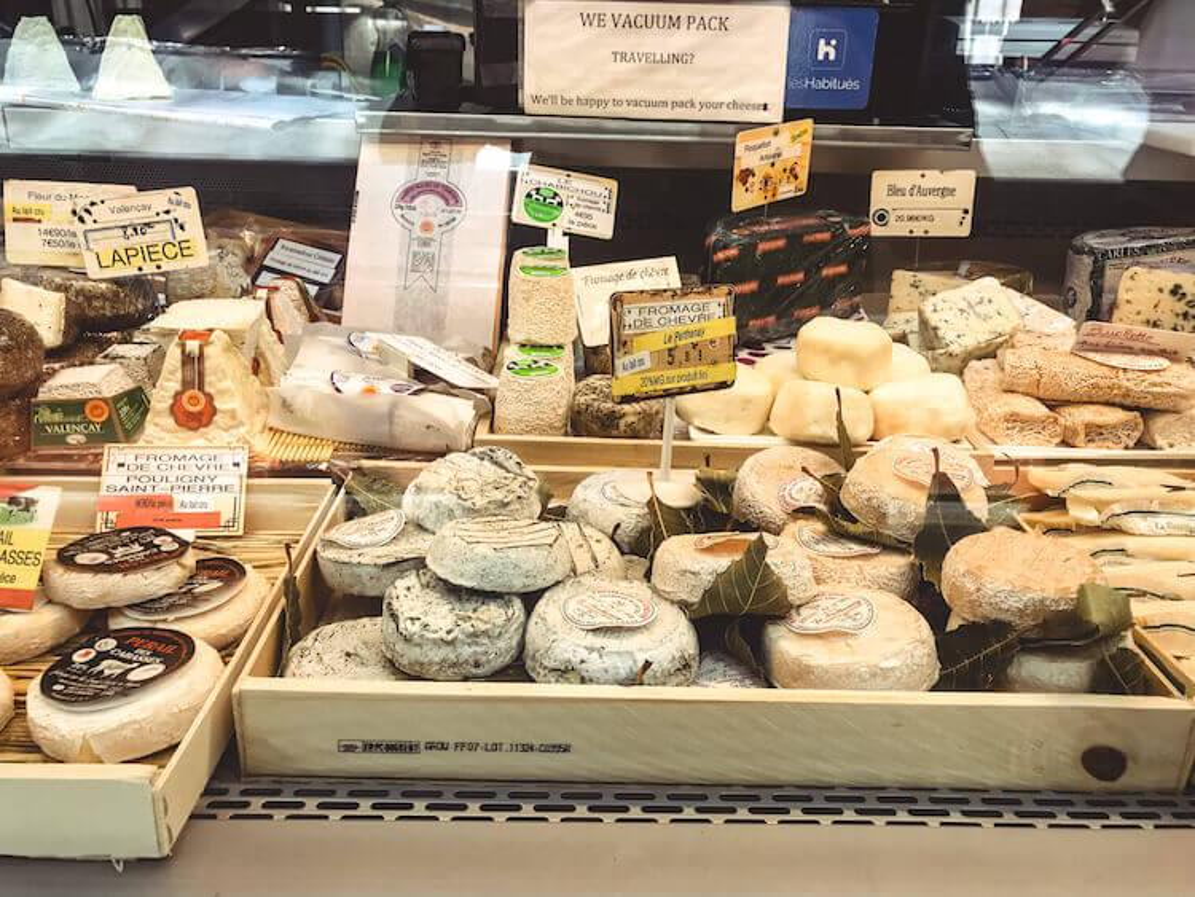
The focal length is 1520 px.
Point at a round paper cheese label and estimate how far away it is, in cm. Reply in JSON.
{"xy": [115, 666], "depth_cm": 75.3}
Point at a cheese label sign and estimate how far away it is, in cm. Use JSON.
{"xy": [141, 233], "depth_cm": 108.9}
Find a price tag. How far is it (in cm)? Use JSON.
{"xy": [174, 489], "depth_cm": 93.8}
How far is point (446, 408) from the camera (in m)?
1.03
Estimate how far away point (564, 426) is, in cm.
105.8
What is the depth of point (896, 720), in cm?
73.7
